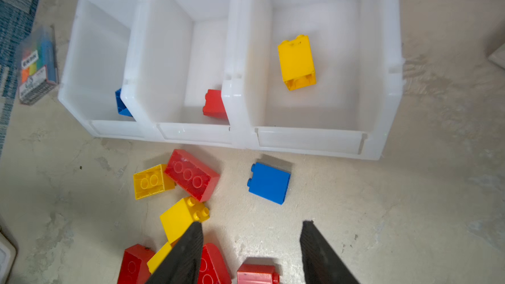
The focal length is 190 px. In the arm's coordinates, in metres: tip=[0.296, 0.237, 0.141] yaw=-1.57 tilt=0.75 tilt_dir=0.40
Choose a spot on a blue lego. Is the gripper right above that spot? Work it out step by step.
Blue lego: at (269, 182)
Where the gripper would land: (289, 198)
Gap right in the picture ~ -0.019 m
Gap up in the picture ~ 0.017 m
Picture right, in the arm's axes = (cos(yaw), sin(yaw)) = (cos(-1.57), sin(-1.57)) = (0.001, -1.000)
Picture up, in the arm's axes = (-sin(yaw), cos(yaw)) = (1.000, 0.001)
Move = gap right * picture right + gap up * picture up = -0.019 * (0.001, -1.000) + 0.017 * (1.000, 0.001) = (0.017, 0.019) m
Goal = tip + move = (0.296, 0.237) + (0.017, 0.019) = (0.313, 0.256) m
Distance to move = sqrt(0.017**2 + 0.019**2) = 0.025 m
Lined up (within 0.02 m)? 0.025 >= 0.02, so no
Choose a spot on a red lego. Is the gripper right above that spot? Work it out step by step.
Red lego: at (195, 177)
Where the gripper would land: (289, 198)
Gap right in the picture ~ -0.107 m
Gap up in the picture ~ 0.022 m
Picture right, in the arm's axes = (cos(yaw), sin(yaw)) = (cos(-1.57), sin(-1.57)) = (0.001, -1.000)
Picture up, in the arm's axes = (-sin(yaw), cos(yaw)) = (1.000, 0.001)
Move = gap right * picture right + gap up * picture up = -0.107 * (0.001, -1.000) + 0.022 * (1.000, 0.001) = (0.022, 0.107) m
Goal = tip + move = (0.296, 0.237) + (0.022, 0.107) = (0.318, 0.344) m
Distance to move = sqrt(0.022**2 + 0.107**2) = 0.109 m
Lined up (within 0.02 m)? 0.109 >= 0.02, so no
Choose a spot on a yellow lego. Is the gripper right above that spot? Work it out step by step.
Yellow lego: at (293, 51)
Where the gripper would land: (289, 198)
Gap right in the picture ~ 0.017 m
Gap up in the picture ~ 0.139 m
Picture right, in the arm's axes = (cos(yaw), sin(yaw)) = (cos(-1.57), sin(-1.57)) = (0.001, -1.000)
Picture up, in the arm's axes = (-sin(yaw), cos(yaw)) = (1.000, 0.001)
Move = gap right * picture right + gap up * picture up = 0.017 * (0.001, -1.000) + 0.139 * (1.000, 0.001) = (0.139, -0.017) m
Goal = tip + move = (0.296, 0.237) + (0.139, -0.017) = (0.435, 0.220) m
Distance to move = sqrt(0.139**2 + (-0.017)**2) = 0.140 m
Lined up (within 0.02 m)? 0.140 >= 0.02, so no
